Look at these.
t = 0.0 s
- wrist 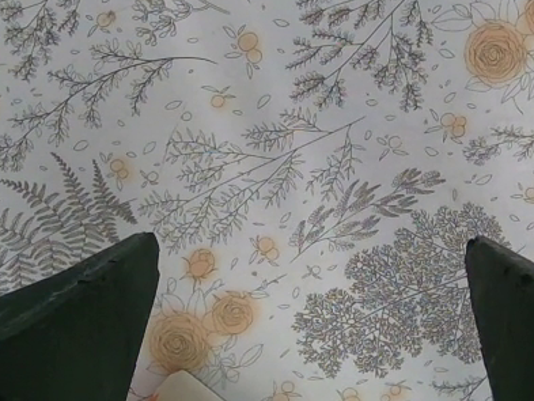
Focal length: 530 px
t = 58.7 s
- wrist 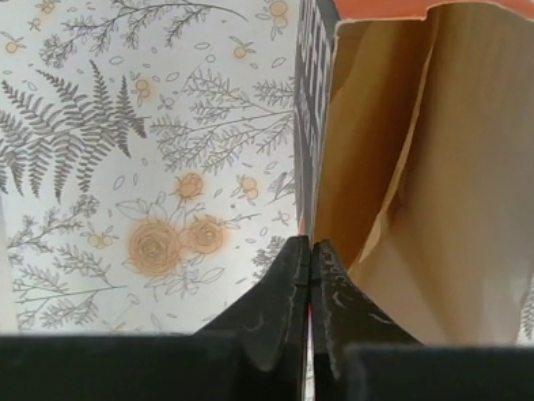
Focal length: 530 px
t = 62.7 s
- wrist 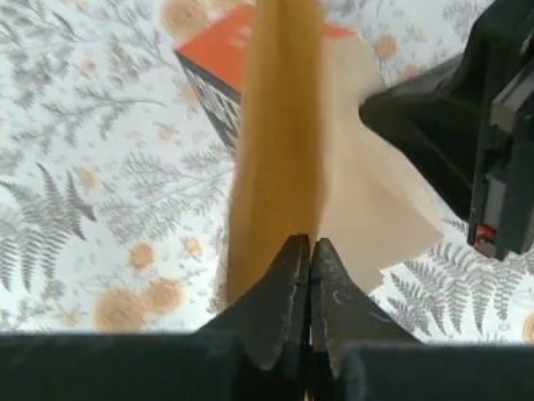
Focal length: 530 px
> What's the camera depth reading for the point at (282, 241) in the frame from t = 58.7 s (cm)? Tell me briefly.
40.3 cm or so.
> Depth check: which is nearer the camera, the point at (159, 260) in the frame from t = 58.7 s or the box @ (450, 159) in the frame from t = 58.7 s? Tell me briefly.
The box @ (450, 159) in the frame from t = 58.7 s.
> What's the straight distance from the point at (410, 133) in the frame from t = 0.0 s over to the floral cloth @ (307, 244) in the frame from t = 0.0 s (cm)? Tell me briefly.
Around 9.8 cm, point to point.
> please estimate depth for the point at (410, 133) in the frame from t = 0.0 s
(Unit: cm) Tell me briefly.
I'd estimate 33.2 cm.
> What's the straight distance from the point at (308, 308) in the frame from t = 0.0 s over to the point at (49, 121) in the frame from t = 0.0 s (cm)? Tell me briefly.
roughly 20.9 cm
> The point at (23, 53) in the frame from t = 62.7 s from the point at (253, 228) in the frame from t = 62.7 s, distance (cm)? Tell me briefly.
Around 41.2 cm, point to point.
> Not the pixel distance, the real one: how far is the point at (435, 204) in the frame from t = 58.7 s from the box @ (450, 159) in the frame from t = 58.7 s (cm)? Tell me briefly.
It's about 1.7 cm.
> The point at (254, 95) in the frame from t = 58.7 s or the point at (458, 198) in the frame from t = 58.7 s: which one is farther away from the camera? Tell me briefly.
Farther: the point at (254, 95) in the frame from t = 58.7 s
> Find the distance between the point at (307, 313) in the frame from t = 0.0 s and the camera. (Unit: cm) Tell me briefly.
35.2 cm.
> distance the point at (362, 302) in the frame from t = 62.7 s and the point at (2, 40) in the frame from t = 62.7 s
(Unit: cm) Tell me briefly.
About 48.6 cm, straight-line.
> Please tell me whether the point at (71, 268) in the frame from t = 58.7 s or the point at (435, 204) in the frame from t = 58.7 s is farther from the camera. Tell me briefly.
Farther: the point at (71, 268) in the frame from t = 58.7 s
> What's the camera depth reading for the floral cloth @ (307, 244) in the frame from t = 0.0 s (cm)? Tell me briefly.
It's 34.7 cm away.
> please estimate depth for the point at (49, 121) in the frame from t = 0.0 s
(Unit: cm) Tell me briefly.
Somewhere near 35.6 cm.
